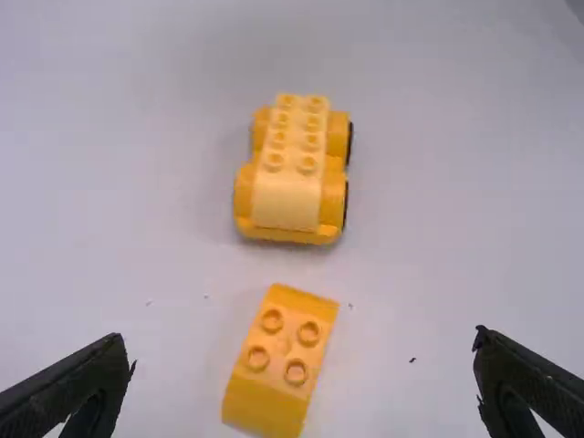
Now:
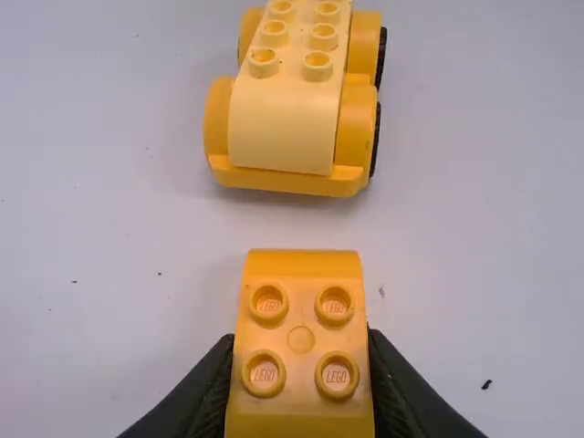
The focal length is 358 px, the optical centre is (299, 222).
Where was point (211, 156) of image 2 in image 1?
[237, 217]
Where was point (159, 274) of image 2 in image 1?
[204, 296]
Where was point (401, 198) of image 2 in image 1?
[364, 242]
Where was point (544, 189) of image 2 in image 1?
[459, 234]
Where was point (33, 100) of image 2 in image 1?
[96, 167]
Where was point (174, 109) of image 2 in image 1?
[203, 175]
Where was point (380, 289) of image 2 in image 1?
[350, 304]
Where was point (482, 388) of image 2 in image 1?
[409, 361]
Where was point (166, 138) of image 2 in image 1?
[199, 198]
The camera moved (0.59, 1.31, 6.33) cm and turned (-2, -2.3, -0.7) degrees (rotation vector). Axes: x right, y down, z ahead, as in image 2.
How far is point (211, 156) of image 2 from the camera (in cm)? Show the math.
Match in image 1: (237, 217)
Lens distortion: small
Corrected for the turn = (237, 217) rotated by (2, 2.3, 0.7) degrees = (252, 204)
Parallax in y = 204 - 156 = 48 px
Pixels from centre = 204 - 222 = -18 px
Depth = (focal length * move down - pixels from centre * move ahead) / parallax = (358 * 1.31 - (-18) * 6.33) / 48 = (468.98 - (-113.94)) / 48 = 582.92 / 48 = 12.1 cm
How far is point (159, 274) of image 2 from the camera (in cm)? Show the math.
Match in image 1: (204, 296)
Lens distortion: small
Corrected for the turn = (204, 296) rotated by (2, 2.3, 0.7) degrees = (219, 281)
Parallax in x = 219 - 159 = 60 px
Pixels from centre = 219 - 299 = -80 px
Depth = (focal length * move right - pixels from centre * move ahead) / parallax = (358 * 0.59 - (-80) * 6.33) / 60 = (211.22 - (-506.4)) / 60 = 717.62 / 60 = 12.0 cm
